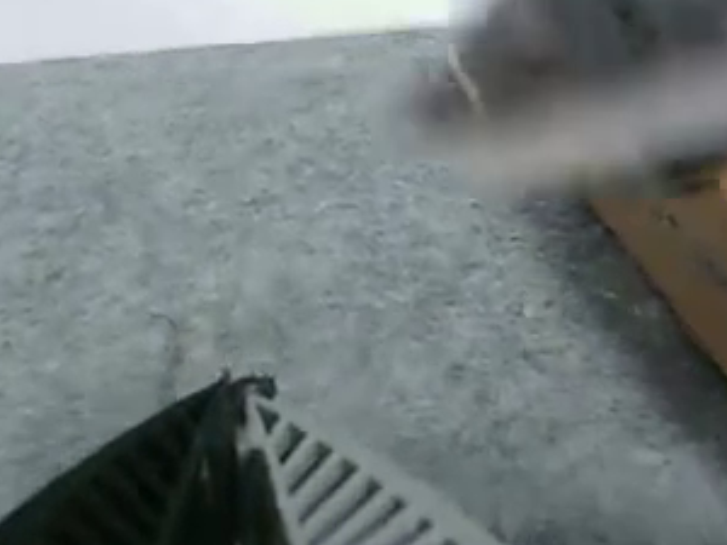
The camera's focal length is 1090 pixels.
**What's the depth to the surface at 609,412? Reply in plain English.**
The distance from the camera to the surface at 609,412 is 27.4 centimetres.

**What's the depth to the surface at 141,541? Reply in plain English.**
The distance from the camera to the surface at 141,541 is 10.3 centimetres.

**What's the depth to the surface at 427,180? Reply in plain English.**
The distance from the camera to the surface at 427,180 is 35.7 centimetres.

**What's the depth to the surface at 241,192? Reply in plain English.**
The distance from the camera to the surface at 241,192 is 35.8 centimetres.

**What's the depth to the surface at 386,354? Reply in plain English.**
The distance from the camera to the surface at 386,354 is 29.5 centimetres.

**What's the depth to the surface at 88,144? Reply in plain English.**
The distance from the camera to the surface at 88,144 is 38.9 centimetres.

